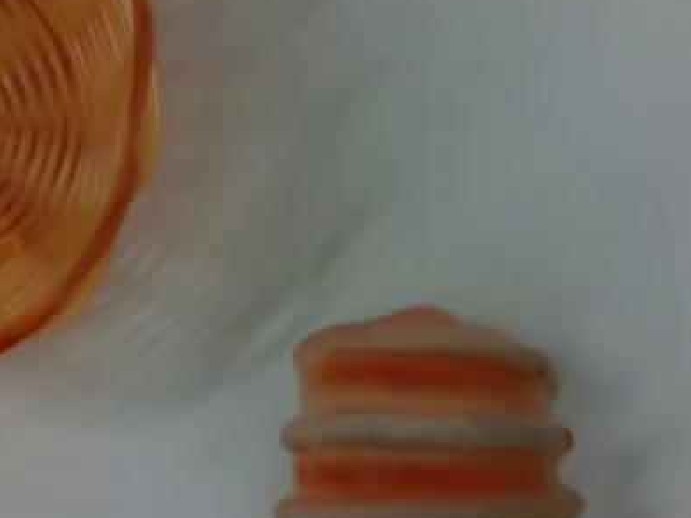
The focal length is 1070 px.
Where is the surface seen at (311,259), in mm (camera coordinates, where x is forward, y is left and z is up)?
(242, 8, 0)

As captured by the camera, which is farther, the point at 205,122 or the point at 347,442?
the point at 205,122

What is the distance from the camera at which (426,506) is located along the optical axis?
196mm

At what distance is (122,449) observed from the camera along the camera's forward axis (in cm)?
23.6

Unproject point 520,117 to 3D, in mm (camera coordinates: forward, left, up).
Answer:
(245, -39, 32)

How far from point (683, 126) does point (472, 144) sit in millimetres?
46

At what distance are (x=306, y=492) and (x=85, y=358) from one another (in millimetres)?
66

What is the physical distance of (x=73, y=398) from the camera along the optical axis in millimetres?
239

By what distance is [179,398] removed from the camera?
0.238m

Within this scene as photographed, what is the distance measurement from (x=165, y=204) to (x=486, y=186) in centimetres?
7.3

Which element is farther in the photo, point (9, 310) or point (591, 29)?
point (591, 29)

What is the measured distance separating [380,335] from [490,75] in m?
0.072

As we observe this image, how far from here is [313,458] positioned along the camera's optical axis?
0.679ft

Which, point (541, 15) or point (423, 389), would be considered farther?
point (541, 15)

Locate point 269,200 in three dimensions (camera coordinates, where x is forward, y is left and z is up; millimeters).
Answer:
(245, 17, 13)

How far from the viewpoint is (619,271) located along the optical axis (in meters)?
0.238

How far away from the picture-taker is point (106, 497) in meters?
0.235

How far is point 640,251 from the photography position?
0.782 feet

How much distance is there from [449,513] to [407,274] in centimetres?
6.2

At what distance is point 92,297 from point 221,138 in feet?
0.155

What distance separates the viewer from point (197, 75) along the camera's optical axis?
0.824 feet
